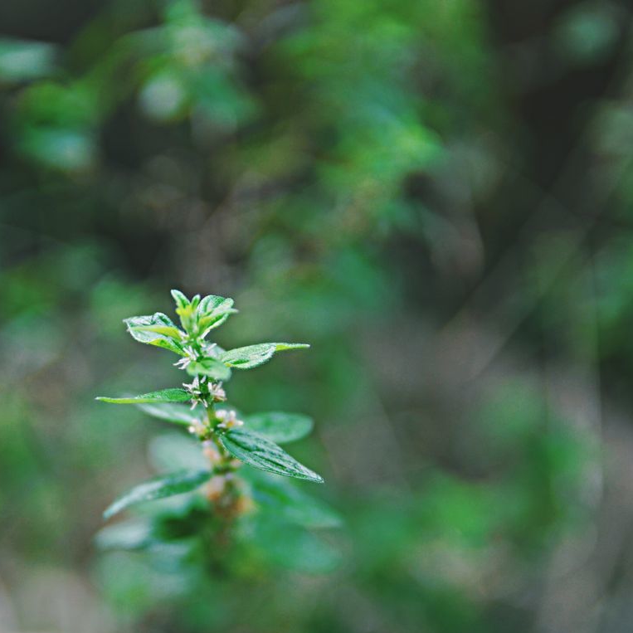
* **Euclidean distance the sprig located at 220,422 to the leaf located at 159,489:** 21 mm.
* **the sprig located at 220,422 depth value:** 177 mm.
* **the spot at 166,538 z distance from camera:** 205 mm.
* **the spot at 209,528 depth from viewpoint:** 210 mm.
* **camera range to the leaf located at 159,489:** 187 mm.
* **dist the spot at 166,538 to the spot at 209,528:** 11 mm.
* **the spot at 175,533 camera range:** 207 mm.
